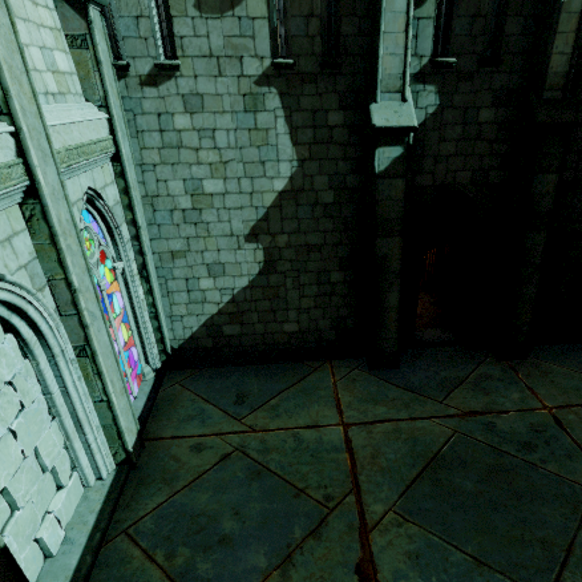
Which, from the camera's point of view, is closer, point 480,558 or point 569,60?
point 480,558

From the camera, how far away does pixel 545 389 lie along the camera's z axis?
8.74m

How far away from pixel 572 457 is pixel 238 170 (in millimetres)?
8427

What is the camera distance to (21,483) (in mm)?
5582

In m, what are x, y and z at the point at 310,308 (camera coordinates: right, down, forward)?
(0.50, 0.47, 10.20)

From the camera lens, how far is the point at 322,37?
27.6 ft

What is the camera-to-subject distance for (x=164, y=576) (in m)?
5.59

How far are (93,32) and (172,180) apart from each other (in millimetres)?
2544

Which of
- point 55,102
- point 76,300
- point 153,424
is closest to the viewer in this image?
point 76,300

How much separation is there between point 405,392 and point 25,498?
691 centimetres

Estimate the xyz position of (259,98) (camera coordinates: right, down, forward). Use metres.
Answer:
(-0.55, -3.63, 8.78)

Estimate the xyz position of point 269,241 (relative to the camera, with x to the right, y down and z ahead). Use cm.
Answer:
(-44, -105, 967)

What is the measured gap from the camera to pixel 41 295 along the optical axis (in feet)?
19.6

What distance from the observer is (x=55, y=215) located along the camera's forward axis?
18.9 ft

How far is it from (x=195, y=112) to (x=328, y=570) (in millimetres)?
8328

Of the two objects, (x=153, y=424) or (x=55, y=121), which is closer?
(x=55, y=121)

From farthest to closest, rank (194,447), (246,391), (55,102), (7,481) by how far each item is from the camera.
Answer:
1. (246,391)
2. (194,447)
3. (55,102)
4. (7,481)

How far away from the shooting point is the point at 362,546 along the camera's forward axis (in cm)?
572

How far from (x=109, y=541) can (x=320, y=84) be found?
8728 millimetres

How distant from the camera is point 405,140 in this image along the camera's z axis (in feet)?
27.5

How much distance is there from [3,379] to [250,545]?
3.95 meters

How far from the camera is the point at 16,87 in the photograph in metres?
5.36

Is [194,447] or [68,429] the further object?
[194,447]
